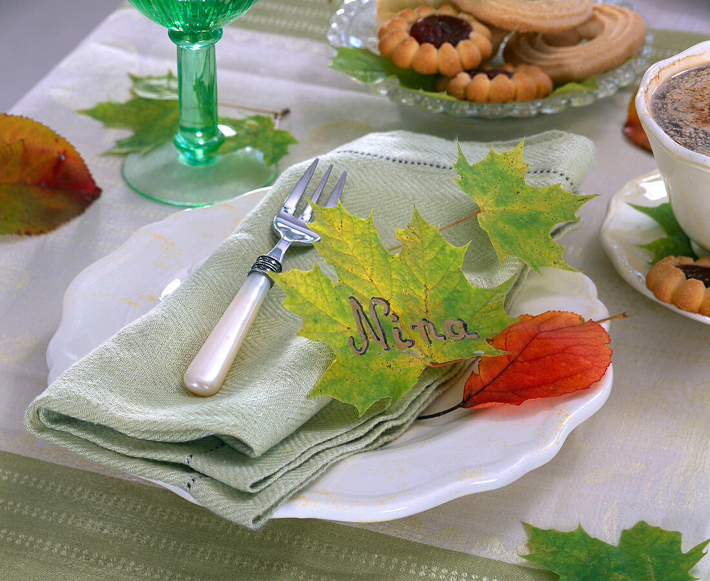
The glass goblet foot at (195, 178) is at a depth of 54 cm.
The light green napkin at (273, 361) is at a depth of 39 cm.
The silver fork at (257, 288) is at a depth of 41 cm.
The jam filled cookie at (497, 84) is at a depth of 53 cm.
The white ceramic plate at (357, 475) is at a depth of 37 cm.
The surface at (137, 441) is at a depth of 36 cm.
